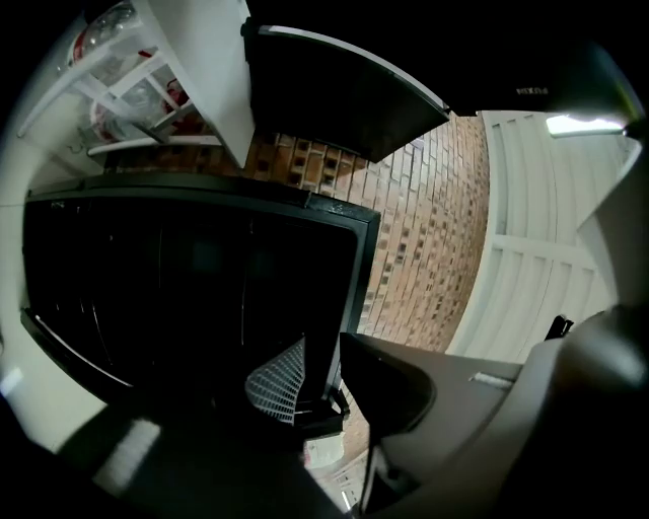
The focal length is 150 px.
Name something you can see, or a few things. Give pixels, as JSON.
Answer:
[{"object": "shelf", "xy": [319, 336]}]

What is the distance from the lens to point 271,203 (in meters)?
0.164

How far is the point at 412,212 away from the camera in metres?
0.679

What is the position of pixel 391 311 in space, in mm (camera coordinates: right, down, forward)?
(359, 284, 766)

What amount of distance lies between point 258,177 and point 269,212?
430 mm

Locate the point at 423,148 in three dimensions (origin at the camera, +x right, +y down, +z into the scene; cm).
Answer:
(53.0, -60.3, 63.7)

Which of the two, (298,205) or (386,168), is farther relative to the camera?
(386,168)

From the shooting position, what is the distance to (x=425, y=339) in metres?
0.932

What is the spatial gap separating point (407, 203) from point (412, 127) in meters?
0.396

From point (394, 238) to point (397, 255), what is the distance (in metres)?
0.086

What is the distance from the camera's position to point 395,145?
16.21 inches

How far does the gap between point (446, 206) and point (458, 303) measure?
0.804 metres

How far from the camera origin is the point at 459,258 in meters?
0.874

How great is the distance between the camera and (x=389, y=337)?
80.8 cm

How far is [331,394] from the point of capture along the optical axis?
0.228m

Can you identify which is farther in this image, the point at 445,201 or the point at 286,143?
the point at 445,201

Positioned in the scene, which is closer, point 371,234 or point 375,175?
point 371,234

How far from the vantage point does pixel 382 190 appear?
615 mm
